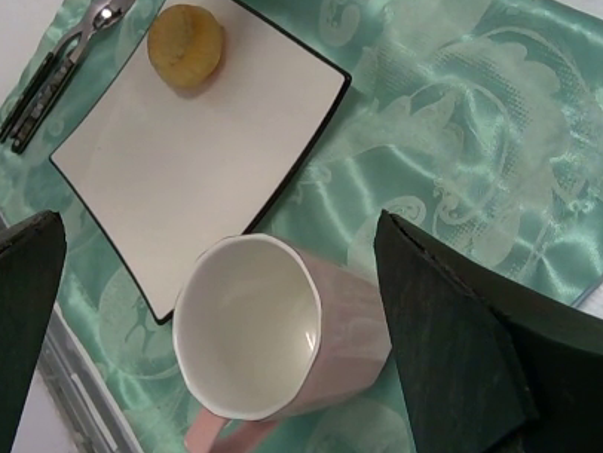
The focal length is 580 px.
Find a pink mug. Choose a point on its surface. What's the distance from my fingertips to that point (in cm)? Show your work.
Where the fingertips would meet: pixel (219, 226), depth ~ 14.9 cm
Pink mug: pixel (260, 326), depth ~ 30.7 cm
Ahead = object depth - fingertip depth = 30.7 - 14.9 = 15.8 cm
Right of the fingertips ~ 1.5 cm
Down from the fingertips ~ 7.0 cm
Total distance = sqrt(ahead**2 + right**2 + down**2) = sqrt(15.8**2 + 1.5**2 + 7.0**2) = 17.3 cm
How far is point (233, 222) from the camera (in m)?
0.406
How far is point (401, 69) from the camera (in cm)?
37.5
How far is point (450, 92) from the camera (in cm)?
35.1
